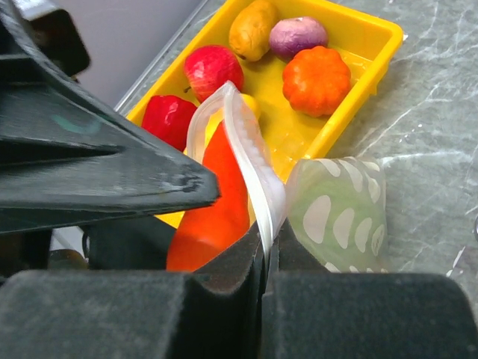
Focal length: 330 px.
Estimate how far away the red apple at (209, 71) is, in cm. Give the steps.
Actual size: about 6.6 cm
Edges: (187, 78), (239, 64)
Size in the image = sqrt((239 - 187)^2 + (78 - 64)^2) = 54 px
Distance from the camera = focal length * actual size / size in the image = 330 * 6.6 / 54 = 40.3 cm
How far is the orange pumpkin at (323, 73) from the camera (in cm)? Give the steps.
Actual size: about 8.1 cm
Edges: (292, 107), (340, 55)
Size in the image = sqrt((340 - 292)^2 + (107 - 55)^2) = 71 px
Distance from the camera = focal length * actual size / size in the image = 330 * 8.1 / 71 = 37.6 cm
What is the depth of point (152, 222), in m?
0.193
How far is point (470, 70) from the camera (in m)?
0.390
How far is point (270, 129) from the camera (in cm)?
42.8
